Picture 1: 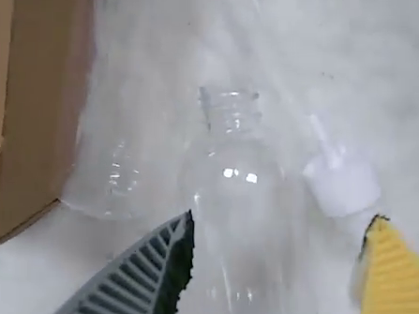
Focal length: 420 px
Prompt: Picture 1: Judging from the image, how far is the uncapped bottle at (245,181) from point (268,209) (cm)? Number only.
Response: 1.5

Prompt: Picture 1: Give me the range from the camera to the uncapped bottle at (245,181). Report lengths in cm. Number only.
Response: 16.6

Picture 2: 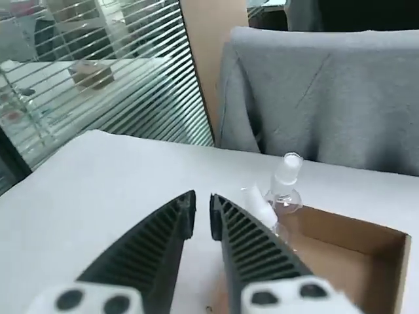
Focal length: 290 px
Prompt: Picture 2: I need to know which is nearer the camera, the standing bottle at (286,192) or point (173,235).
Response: point (173,235)

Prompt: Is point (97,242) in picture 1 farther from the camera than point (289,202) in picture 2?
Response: No

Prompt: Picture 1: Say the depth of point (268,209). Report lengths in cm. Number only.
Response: 16.7

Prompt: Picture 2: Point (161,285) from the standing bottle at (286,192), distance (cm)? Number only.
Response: 23.3

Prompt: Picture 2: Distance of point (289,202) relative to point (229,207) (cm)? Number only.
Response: 20.7

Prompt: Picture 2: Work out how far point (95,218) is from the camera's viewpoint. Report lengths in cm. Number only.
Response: 47.2

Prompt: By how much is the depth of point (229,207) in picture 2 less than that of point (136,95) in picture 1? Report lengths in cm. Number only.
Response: 4.6

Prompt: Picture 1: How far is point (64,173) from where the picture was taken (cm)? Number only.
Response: 18.0

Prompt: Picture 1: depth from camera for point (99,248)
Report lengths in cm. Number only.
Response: 18.9

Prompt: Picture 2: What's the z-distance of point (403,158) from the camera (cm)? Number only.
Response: 41.5

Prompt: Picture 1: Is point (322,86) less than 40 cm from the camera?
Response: Yes

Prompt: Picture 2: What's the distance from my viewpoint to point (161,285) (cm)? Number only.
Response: 8.8

